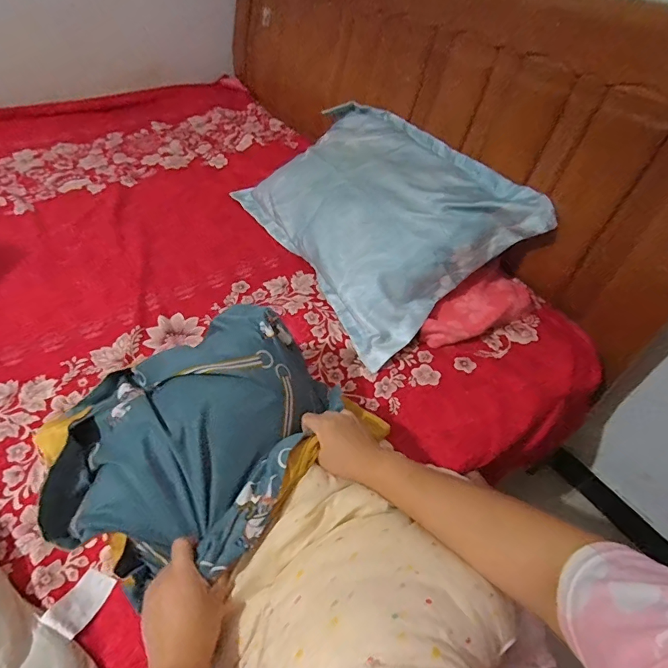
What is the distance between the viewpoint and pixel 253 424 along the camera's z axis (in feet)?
1.84

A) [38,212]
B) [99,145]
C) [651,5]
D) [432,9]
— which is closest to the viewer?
[651,5]

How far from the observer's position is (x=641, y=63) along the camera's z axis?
2.273 feet

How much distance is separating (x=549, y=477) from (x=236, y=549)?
1.08 meters

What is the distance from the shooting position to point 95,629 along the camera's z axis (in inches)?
21.27

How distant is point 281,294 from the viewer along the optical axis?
3.215 feet

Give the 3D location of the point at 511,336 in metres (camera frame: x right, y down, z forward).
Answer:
(0.371, 0.006, 0.890)

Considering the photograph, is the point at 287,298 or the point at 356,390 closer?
the point at 356,390

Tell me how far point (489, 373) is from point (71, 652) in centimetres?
75.7

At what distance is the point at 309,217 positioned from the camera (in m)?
1.00

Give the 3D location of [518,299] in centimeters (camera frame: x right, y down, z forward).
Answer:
(40.3, -7.4, 92.9)

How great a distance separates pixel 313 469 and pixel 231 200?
0.92m

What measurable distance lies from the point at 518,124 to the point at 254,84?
126.1cm

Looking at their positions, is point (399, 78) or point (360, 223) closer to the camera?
point (360, 223)

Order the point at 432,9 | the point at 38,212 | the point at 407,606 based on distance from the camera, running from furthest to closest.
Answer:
the point at 38,212
the point at 432,9
the point at 407,606

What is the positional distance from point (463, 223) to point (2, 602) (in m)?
0.90

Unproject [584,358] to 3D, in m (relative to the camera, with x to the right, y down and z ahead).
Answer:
(0.480, 0.046, 0.815)

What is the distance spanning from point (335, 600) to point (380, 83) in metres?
1.26

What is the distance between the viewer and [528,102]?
2.736 ft

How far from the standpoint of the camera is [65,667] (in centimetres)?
49.4

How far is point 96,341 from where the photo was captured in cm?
85.9

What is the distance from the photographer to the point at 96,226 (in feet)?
3.54

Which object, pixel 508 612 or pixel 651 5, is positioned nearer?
pixel 508 612
